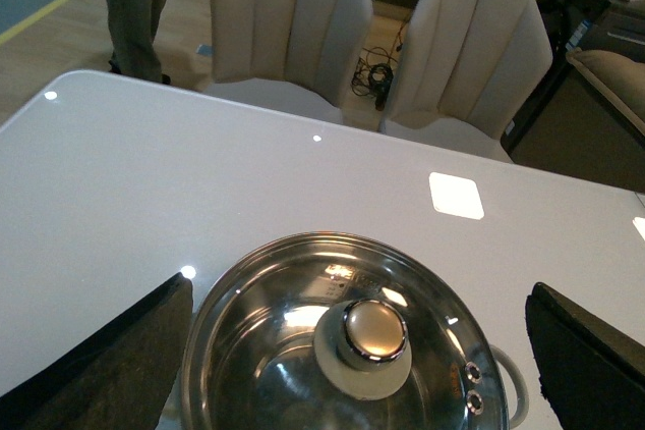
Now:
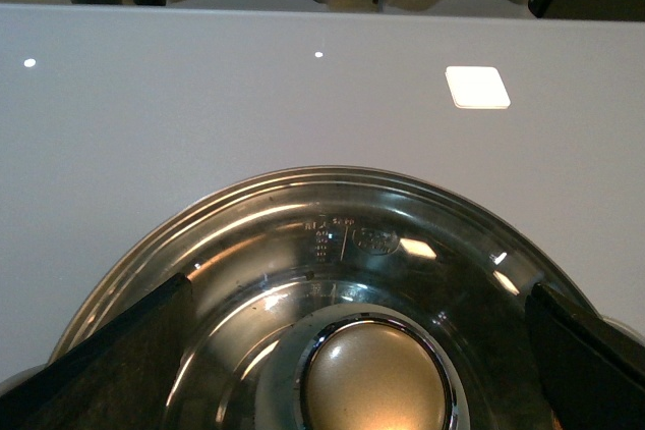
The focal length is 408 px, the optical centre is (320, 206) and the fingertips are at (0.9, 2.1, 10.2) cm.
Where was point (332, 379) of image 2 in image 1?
[356, 320]
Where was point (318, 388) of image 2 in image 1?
[351, 322]
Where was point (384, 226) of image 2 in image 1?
[373, 279]
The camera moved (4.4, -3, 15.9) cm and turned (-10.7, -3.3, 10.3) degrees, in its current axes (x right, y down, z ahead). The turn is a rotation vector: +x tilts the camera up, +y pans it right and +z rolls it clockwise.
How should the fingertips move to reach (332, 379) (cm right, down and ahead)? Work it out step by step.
Match in image 1: (356, 320)
Lens distortion: small
Without the rotation = (356, 320) rotated by (10.7, 3.3, -10.3) degrees = (391, 232)
Shift in y = 232 - 379 = -147 px
Pixels from centre = 232 - 206 = 26 px
Depth = (focal length * move down - pixels from centre * move ahead) / shift = (408 * (-3) - 26 * 15.9) / (-147) = (-1224 - 413.4) / (-147) = -1637.4 / (-147) = 11.1 cm
Right of the camera = (x - centre x) * depth / focal length = (332 - 320) * 11.1 / 408 = 0.3 cm
Down from the camera = (y - centre y) * depth / focal length = (379 - 206) * 11.1 / 408 = 4.7 cm
Offset = (right, down, depth) - fingertips = (0.3, 4.7, 11.1) - (0.9, 2.1, 10.2) = (-0.6, 2.6, 0.9) cm
Between the fingers? no
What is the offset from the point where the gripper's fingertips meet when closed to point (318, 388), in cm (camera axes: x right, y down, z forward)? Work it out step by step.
Match in image 1: (351, 322)
Lens distortion: small
Without the rotation = (351, 322) rotated by (10.7, 3.3, -10.3) degrees = (386, 235)
Shift in y = 235 - 388 = -153 px
Pixels from centre = 235 - 206 = 29 px
Depth = (focal length * move down - pixels from centre * move ahead) / shift = (408 * (-3) - 29 * 15.9) / (-153) = (-1224 - 461.1) / (-153) = -1685.1 / (-153) = 11.0 cm
Right of the camera = (x - centre x) * depth / focal length = (318 - 320) * 11.0 / 408 = -0.1 cm
Down from the camera = (y - centre y) * depth / focal length = (388 - 206) * 11.0 / 408 = 4.9 cm
Offset = (right, down, depth) - fingertips = (-0.1, 4.9, 11.0) - (0.9, 2.1, 10.2) = (-1.0, 2.8, 0.8) cm
Between the fingers? no
